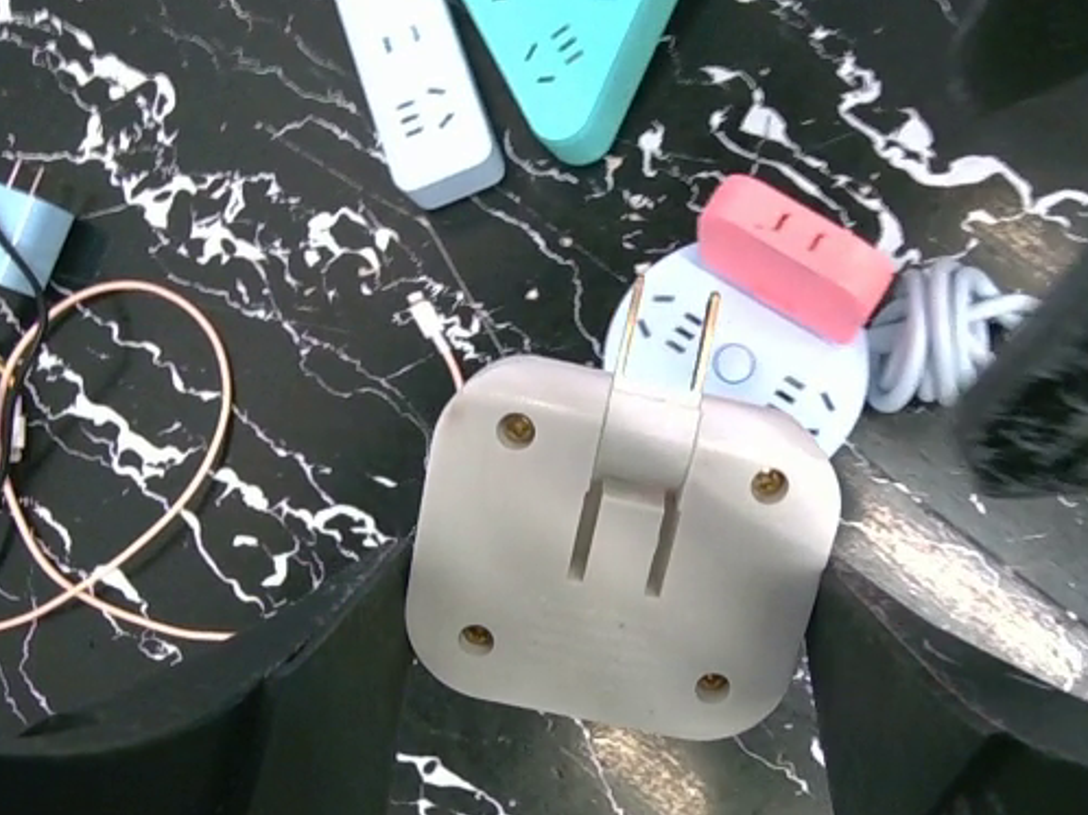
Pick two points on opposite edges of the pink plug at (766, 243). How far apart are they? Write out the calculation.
Physical span ≈ 6.4 cm
Edge pixels: (704, 206), (875, 308)
Apparent span = √((875 − 704)² + (308 − 206)²) = 199 px
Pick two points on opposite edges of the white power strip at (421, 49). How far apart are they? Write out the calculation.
Physical span ≈ 4.4 cm
Edge pixels: (360, 72), (456, 37)
Apparent span = √((456 − 360)² + (72 − 37)²) = 102 px
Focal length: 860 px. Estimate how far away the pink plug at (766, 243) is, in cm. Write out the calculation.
Depth = focal length × physical span ÷ apparent span = 860 × 6.4 ÷ 199 = 27.7 cm
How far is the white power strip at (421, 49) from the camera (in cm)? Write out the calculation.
Depth = focal length × physical span ÷ apparent span = 860 × 4.4 ÷ 102 = 37.1 cm
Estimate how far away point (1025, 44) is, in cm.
14.3
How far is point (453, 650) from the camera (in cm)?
13.8
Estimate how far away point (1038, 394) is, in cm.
8.1
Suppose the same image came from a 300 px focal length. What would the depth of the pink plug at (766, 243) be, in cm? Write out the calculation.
Depth = focal length × physical span ÷ apparent span = 300 × 6.4 ÷ 199 = 9.6 cm
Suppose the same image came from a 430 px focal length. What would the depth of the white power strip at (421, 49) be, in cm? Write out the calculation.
Depth = focal length × physical span ÷ apparent span = 430 × 4.4 ÷ 102 = 18.5 cm
